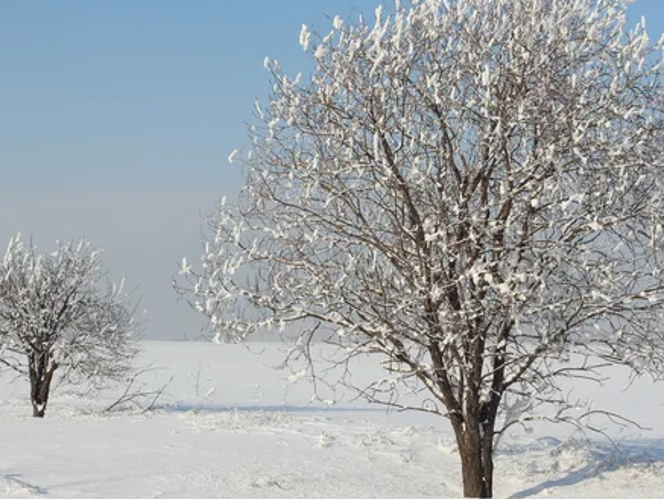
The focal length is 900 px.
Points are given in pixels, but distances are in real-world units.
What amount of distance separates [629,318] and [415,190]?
358cm

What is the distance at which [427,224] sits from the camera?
11.9 m

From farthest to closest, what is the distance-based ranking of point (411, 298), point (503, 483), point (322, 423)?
point (322, 423) → point (503, 483) → point (411, 298)

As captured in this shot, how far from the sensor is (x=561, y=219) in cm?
1177

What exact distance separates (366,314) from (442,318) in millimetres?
1141

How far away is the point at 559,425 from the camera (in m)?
25.5

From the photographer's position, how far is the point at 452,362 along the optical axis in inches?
491

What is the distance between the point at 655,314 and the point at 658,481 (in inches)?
100

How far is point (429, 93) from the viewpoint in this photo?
11868 millimetres

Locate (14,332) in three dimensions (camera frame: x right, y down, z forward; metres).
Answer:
(-8.08, 2.11, 22.97)

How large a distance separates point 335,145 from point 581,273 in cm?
381

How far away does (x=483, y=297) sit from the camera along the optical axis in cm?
1219

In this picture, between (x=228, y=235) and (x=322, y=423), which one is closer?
(x=228, y=235)

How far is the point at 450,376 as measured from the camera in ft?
41.4

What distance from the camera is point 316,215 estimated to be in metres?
12.5

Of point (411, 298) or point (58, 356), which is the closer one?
point (411, 298)

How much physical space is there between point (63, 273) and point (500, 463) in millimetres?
13290

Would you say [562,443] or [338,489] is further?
[562,443]

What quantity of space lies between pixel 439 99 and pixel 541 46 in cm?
163

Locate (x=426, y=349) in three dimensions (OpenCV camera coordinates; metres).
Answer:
(1.33, 1.41, 12.81)

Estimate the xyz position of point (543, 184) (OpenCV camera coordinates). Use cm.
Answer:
(266, -81, 1141)

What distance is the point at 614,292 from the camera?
479 inches

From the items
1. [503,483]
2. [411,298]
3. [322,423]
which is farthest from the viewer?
[322,423]
